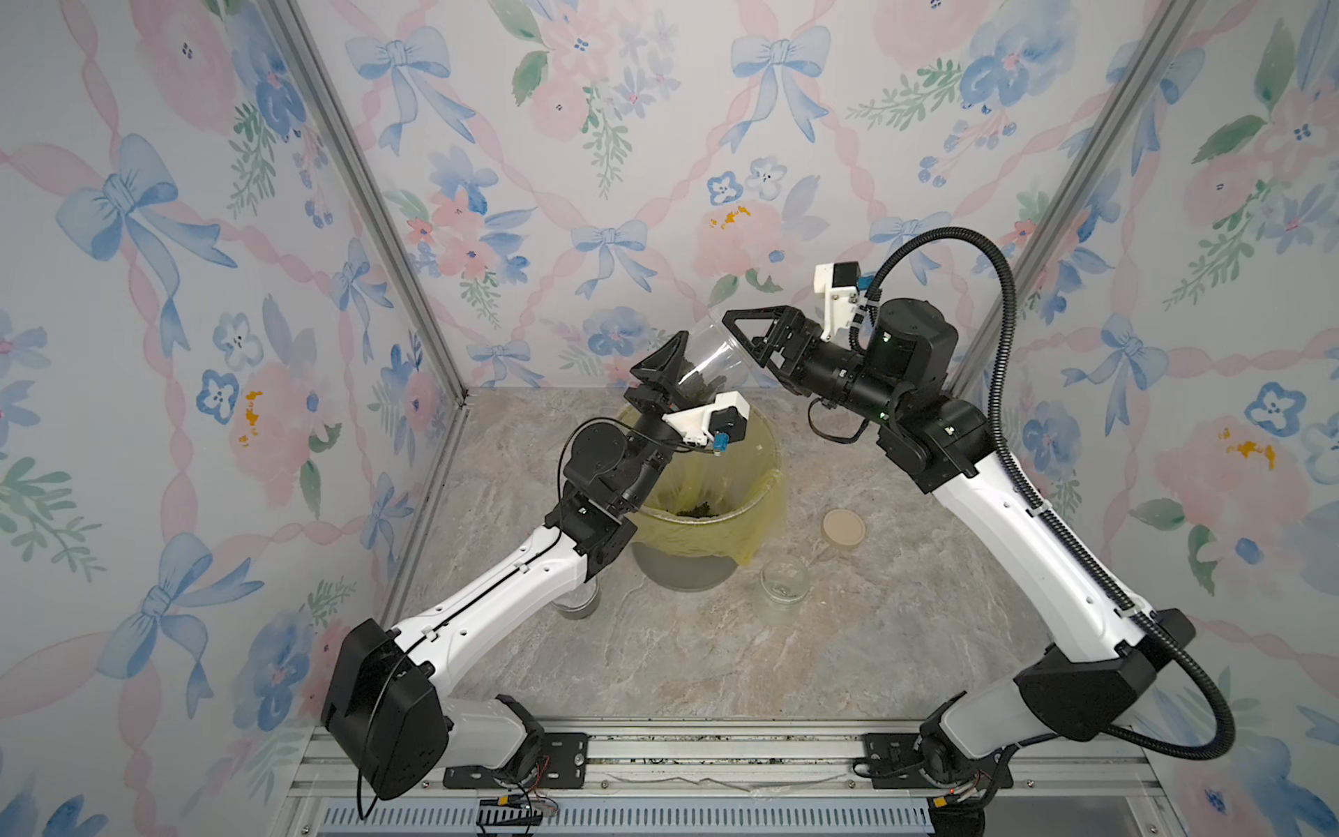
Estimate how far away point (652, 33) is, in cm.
74.9
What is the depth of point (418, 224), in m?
0.95
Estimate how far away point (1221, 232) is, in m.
0.66
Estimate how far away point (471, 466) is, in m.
1.11
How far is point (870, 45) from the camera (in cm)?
75.9
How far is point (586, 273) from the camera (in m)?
1.04
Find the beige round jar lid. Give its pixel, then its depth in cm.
(844, 527), 99.4 cm
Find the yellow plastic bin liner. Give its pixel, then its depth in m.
(713, 506), 0.968 m
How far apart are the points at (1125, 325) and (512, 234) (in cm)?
103.3
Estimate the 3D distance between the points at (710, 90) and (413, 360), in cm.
76.3
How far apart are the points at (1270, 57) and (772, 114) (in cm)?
59.0
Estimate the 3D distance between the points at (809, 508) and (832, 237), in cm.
52.0
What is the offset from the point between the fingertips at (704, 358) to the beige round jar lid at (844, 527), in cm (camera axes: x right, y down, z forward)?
28.4, 26.4, 35.2
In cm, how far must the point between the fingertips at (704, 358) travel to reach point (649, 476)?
16.6
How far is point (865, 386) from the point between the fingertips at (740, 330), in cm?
16.9
